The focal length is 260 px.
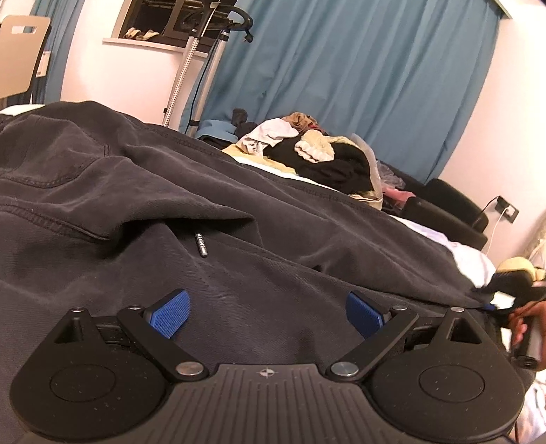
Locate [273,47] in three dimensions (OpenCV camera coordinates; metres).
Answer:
(0.010, -0.946, 1.199)

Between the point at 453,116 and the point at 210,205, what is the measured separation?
1.951 m

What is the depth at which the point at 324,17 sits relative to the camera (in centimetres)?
111.3

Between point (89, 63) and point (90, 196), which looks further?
point (89, 63)

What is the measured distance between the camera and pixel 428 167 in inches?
65.04

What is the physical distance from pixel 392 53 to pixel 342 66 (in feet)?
1.179

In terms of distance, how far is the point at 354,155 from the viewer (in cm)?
115.3

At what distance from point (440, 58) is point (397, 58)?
35.7 centimetres

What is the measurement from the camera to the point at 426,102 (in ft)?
4.553

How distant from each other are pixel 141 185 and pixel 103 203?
4.2 cm

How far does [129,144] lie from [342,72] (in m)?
1.385

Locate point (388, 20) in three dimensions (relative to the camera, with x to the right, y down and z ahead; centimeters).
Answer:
(69.7, -120.2, 110.2)

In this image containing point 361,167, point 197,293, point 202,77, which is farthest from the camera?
point 361,167

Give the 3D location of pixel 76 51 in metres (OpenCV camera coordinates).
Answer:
(-1.219, -1.092, 1.024)

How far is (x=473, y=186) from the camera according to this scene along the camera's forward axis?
1.344 meters

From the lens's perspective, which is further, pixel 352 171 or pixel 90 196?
pixel 352 171

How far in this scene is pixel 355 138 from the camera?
4.334 feet

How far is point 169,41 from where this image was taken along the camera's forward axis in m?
1.216

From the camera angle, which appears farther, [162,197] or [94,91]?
[94,91]

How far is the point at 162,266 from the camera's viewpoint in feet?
0.617

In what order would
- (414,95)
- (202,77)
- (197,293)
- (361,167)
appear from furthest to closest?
(414,95), (361,167), (202,77), (197,293)

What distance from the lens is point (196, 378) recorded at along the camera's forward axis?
0.057 m
